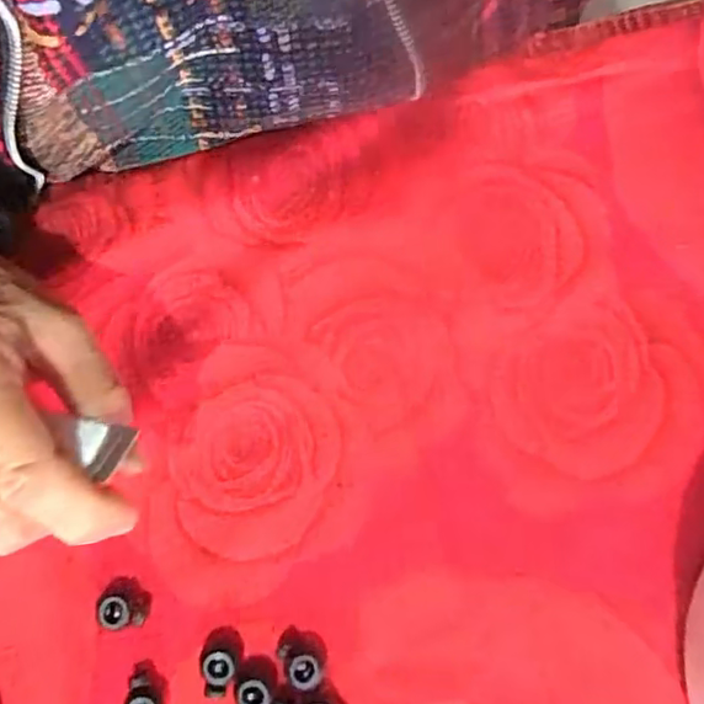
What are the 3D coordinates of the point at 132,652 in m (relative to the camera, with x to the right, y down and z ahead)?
(-0.088, 0.119, 0.277)

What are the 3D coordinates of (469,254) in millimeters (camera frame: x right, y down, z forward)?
(51, -44, 313)

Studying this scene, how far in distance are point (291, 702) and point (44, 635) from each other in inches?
3.92

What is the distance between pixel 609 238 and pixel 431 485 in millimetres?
136

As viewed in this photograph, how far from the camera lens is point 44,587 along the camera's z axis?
273 millimetres

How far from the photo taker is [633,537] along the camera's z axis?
307mm

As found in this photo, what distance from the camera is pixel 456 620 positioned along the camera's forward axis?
0.294 meters

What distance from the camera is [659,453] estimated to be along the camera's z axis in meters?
0.315

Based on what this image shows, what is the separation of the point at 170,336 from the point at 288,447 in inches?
2.71

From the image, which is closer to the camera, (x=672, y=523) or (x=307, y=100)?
(x=307, y=100)

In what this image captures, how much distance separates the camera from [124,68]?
22.5 centimetres

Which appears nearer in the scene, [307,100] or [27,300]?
[27,300]

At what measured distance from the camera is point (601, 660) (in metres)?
0.297

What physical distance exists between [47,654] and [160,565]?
0.053 m

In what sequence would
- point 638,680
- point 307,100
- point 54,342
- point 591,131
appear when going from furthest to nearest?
1. point 591,131
2. point 638,680
3. point 307,100
4. point 54,342

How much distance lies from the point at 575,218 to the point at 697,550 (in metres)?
0.145

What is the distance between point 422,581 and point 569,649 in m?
0.061

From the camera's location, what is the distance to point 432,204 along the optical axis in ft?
1.026

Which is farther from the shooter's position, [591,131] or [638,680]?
[591,131]

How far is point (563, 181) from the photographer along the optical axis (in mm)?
322

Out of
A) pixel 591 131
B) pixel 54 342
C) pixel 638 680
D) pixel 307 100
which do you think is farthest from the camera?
pixel 591 131

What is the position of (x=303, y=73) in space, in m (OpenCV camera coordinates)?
(-0.019, -0.106, 0.252)

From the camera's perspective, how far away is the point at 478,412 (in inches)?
12.09
